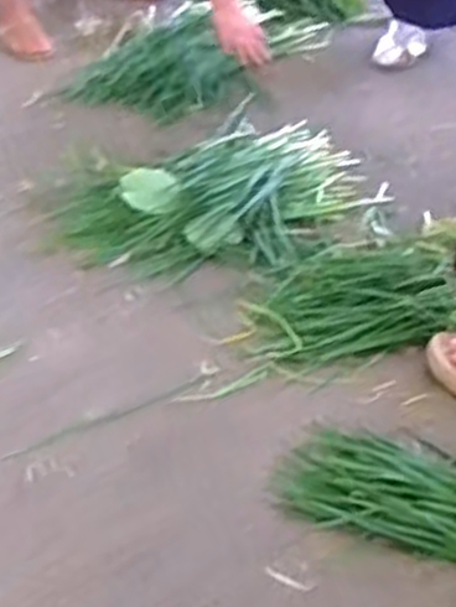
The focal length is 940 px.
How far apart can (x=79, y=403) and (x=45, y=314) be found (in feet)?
0.642

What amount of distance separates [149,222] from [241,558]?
0.631 meters

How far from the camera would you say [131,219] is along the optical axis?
1.554 meters

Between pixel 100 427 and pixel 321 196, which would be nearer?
pixel 100 427

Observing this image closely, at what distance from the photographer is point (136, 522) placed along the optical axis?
1111 mm

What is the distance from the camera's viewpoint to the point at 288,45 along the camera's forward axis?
2216 millimetres

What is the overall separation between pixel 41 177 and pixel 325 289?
0.613m

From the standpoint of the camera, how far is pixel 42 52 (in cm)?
209.3

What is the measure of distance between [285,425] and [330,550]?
199mm

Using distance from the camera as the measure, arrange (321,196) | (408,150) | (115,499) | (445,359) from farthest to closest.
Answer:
(408,150)
(321,196)
(445,359)
(115,499)

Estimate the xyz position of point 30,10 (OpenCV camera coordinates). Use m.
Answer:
(-0.451, -0.669, 2.142)

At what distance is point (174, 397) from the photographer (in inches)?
50.02

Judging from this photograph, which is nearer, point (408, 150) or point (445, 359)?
point (445, 359)

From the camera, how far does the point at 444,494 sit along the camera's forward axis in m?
1.095

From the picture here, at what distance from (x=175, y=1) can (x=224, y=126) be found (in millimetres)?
560

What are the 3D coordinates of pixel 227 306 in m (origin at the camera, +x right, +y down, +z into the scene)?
(-0.001, 0.005, 1.418)

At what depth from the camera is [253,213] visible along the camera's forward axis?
1.551 meters

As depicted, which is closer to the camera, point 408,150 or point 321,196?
point 321,196

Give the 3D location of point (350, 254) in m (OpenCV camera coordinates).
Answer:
(0.194, -0.078, 1.493)

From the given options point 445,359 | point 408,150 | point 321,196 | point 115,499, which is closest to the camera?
point 115,499

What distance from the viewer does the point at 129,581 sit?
1051 mm

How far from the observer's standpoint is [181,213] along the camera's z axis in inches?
60.45

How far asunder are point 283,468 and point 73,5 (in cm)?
147.9
